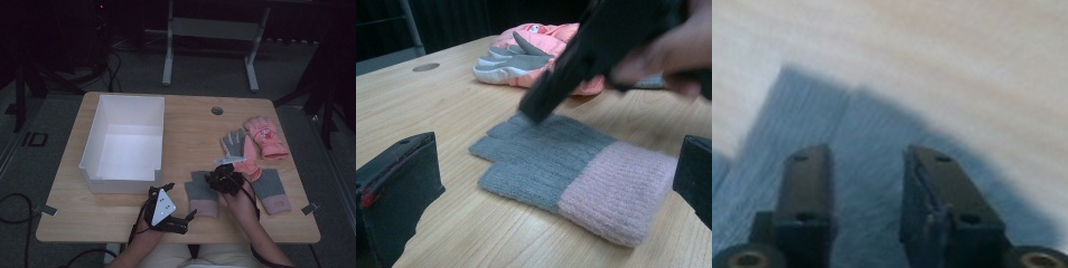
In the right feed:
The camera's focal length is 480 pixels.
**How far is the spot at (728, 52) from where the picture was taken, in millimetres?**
The depth of the spot at (728, 52) is 160 millimetres.

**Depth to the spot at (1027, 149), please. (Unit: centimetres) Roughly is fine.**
The estimated depth of the spot at (1027, 149) from the camera is 15 centimetres.

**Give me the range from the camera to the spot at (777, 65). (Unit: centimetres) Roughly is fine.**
The spot at (777, 65) has a depth from the camera of 16 centimetres.

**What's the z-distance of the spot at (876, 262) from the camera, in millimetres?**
Seen from the camera, the spot at (876, 262) lies at a depth of 113 millimetres.

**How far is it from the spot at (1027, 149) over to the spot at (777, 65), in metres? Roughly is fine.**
Taking depth into account, the spot at (1027, 149) and the spot at (777, 65) are 0.08 metres apart.

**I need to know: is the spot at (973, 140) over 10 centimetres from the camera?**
yes

